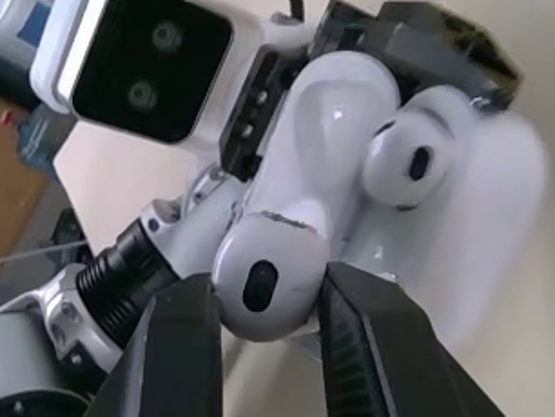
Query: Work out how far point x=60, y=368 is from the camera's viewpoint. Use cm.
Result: Point x=60, y=368 is at a depth of 30.0 centimeters.
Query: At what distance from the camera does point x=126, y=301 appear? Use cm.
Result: From where the picture was taken, point x=126, y=301 is about 29.2 centimeters away.
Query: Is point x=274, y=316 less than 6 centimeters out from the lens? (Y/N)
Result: N.
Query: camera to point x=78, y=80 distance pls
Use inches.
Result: Relative to the camera, point x=78, y=80 sits at a depth of 7.4 inches.
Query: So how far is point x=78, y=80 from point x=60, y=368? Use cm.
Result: The segment joining point x=78, y=80 and point x=60, y=368 has a length of 15.7 centimeters.
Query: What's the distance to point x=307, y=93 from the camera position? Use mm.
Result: The distance between the lens and point x=307, y=93 is 155 millimeters.
